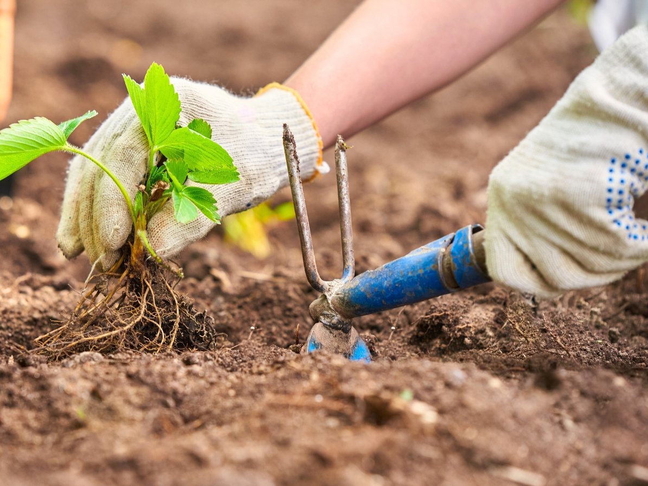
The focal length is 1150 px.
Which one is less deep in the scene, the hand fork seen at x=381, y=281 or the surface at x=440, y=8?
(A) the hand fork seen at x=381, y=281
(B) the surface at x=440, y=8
A
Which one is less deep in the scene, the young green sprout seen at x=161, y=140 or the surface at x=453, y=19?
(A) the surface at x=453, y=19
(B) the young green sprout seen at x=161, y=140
B
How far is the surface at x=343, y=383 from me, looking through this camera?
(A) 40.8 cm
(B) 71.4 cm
B
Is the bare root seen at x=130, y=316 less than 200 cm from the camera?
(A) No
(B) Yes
B
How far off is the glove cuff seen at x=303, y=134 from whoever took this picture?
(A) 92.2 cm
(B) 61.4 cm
A
